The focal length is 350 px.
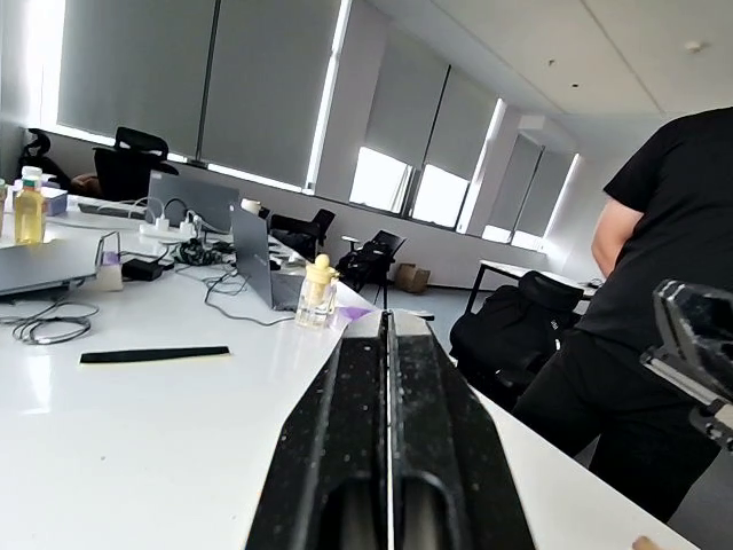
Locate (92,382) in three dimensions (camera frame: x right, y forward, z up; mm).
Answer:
(-412, 500, -121)

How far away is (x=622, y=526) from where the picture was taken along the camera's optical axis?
19.51 inches

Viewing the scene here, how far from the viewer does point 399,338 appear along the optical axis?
0.251ft

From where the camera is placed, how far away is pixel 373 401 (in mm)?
61

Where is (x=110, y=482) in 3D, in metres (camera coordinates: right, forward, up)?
(-0.281, 0.363, -0.194)

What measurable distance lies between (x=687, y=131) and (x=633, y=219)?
20.4 cm

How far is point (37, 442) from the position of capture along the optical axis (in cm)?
38.2

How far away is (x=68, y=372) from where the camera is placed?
0.51 metres

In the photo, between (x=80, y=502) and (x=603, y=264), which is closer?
(x=80, y=502)

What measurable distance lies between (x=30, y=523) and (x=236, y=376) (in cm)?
31.6

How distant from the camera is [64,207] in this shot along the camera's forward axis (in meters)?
1.26

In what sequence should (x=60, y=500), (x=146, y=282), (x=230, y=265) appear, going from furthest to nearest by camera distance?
(x=230, y=265) > (x=146, y=282) > (x=60, y=500)

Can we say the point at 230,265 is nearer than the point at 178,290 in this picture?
No

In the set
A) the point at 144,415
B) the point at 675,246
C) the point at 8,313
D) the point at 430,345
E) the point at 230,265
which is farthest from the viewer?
the point at 230,265

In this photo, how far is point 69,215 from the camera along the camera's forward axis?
123.6 centimetres

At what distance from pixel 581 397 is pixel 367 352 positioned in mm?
916

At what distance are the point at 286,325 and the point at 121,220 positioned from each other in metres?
0.99

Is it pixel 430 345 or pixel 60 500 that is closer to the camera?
pixel 430 345

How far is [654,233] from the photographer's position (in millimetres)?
765

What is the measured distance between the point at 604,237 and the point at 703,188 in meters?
0.24

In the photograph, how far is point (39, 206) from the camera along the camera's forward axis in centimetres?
88.0

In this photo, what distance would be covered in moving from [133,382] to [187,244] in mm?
657

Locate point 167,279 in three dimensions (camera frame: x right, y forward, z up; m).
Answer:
(-0.572, 0.942, 0.051)
